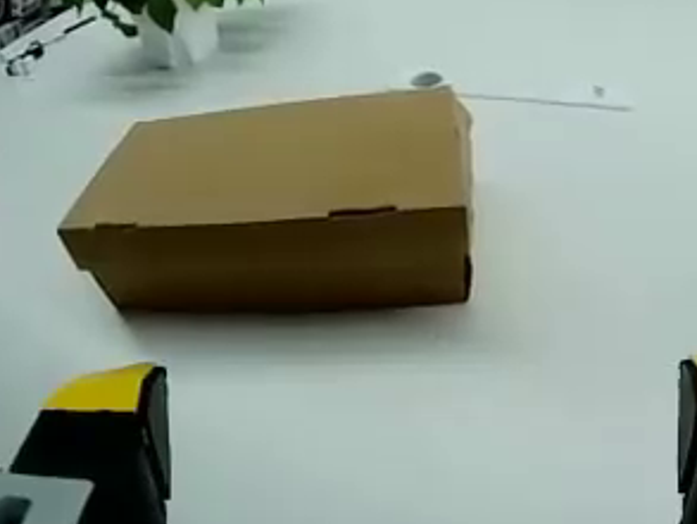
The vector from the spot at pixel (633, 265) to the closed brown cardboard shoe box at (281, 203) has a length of 25.3cm.
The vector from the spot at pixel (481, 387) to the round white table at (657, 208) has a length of 21.8cm.
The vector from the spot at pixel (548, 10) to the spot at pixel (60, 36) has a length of 133.5cm.
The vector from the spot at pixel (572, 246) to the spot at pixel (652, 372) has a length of 12.3cm.
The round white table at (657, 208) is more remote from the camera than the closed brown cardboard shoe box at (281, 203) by 5.2cm.
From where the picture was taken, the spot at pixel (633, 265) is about 32.8cm away.
